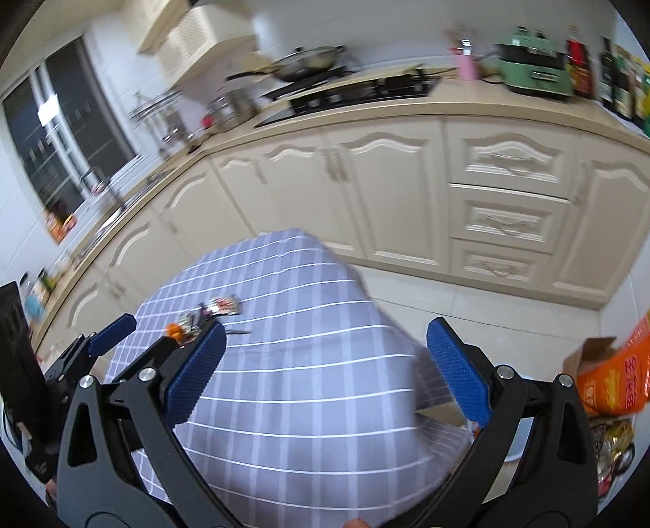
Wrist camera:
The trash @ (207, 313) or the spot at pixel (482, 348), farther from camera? The spot at pixel (482, 348) is the more distant one.
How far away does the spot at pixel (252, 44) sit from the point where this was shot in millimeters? It's roughly 1124 mm from the lens.
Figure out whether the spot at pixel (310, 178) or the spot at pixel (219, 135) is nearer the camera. The spot at pixel (310, 178) is nearer the lens.
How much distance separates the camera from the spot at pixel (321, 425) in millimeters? About 196 mm from the camera.
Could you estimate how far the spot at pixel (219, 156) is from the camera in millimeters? It's roughly 1200 mm from the lens.
